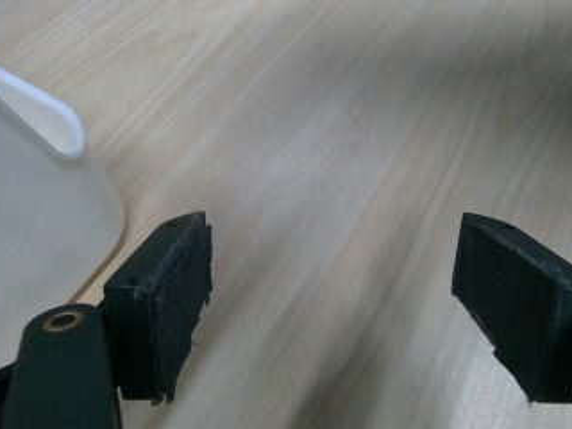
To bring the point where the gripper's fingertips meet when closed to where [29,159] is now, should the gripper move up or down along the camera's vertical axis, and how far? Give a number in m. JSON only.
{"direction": "up", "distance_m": 0.021}

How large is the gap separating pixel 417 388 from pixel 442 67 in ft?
0.504

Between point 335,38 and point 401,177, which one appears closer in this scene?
point 401,177

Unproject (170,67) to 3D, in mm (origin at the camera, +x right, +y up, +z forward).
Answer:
(-60, 77, 204)

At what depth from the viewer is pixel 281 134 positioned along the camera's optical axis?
7.05 inches

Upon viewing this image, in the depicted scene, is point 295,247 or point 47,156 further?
point 295,247

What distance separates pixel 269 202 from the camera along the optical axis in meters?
0.163

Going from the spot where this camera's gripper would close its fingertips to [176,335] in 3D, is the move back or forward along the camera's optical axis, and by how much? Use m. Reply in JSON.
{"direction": "back", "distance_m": 0.037}

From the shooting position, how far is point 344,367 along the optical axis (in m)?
0.131

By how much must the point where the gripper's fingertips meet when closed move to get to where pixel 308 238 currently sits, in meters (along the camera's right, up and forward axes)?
(-0.004, -0.002, 0.041)

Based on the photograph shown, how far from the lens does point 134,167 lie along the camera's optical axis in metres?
0.175

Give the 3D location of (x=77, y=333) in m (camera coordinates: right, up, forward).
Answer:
(-0.033, -0.019, 0.062)

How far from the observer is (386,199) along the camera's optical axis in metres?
0.160

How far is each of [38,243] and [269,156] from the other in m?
0.094

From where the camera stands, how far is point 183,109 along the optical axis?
19.0cm

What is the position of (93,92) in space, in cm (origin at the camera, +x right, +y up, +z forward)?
(-9.7, 6.2, 19.8)

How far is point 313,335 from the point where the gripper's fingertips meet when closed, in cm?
4.2

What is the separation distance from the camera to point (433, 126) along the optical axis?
0.177 meters

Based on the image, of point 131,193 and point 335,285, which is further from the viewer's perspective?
point 131,193

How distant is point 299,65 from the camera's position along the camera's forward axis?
0.657 feet

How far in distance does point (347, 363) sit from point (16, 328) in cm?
10.7

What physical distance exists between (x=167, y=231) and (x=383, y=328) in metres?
0.087

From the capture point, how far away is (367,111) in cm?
18.3

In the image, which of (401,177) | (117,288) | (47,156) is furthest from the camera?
(401,177)

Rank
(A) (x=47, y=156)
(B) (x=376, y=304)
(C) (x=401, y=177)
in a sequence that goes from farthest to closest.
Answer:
(C) (x=401, y=177) > (B) (x=376, y=304) > (A) (x=47, y=156)

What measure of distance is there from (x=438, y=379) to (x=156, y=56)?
0.202 m

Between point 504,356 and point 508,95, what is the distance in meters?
0.149
